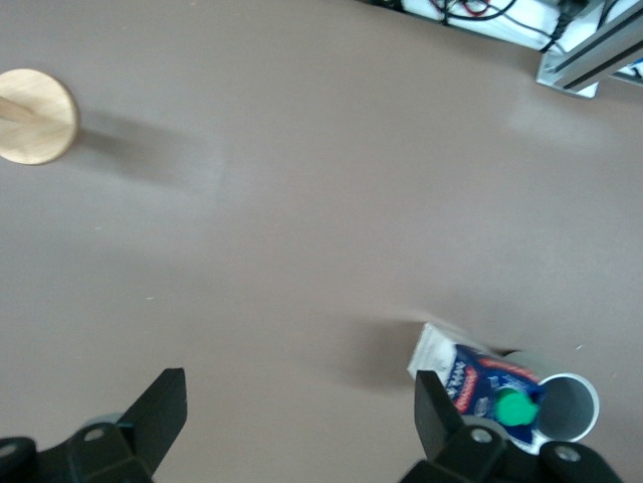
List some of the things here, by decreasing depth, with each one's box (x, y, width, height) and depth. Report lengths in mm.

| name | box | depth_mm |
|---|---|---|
| wooden paper towel holder | [0, 68, 78, 97] | 513 |
| white cup | [504, 351, 96, 91] | 473 |

